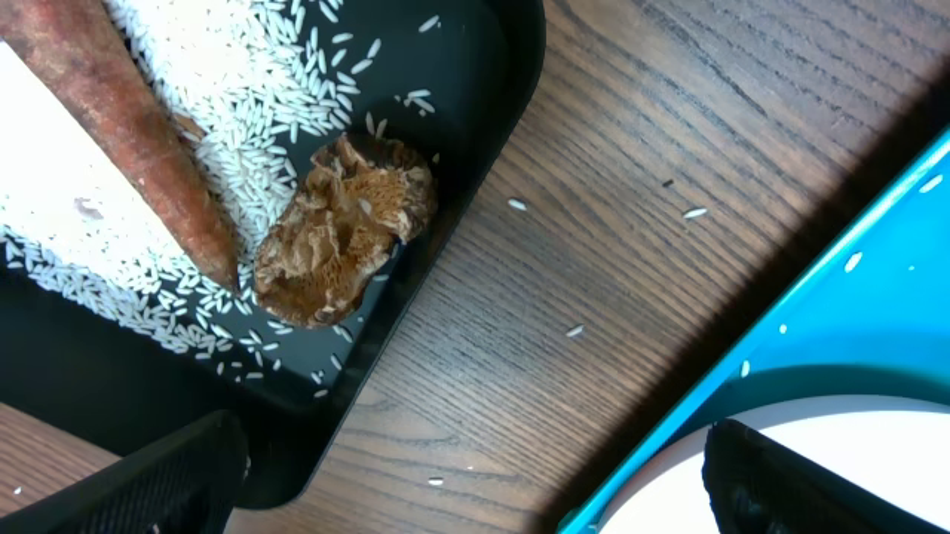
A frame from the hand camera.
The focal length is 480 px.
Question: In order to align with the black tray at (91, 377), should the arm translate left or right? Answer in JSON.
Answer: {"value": "left"}

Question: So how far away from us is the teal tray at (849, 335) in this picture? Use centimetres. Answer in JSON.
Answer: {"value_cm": 15.8}

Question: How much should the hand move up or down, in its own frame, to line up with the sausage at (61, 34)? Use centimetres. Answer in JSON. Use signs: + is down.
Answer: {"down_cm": -7.2}

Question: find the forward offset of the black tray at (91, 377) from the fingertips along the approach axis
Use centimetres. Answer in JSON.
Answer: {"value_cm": 6.6}

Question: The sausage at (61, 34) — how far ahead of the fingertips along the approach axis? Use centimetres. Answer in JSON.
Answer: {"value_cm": 7.0}

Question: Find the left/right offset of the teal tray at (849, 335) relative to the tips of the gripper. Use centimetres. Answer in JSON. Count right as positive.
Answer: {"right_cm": 12.5}

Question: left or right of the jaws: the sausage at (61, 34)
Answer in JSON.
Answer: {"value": "left"}

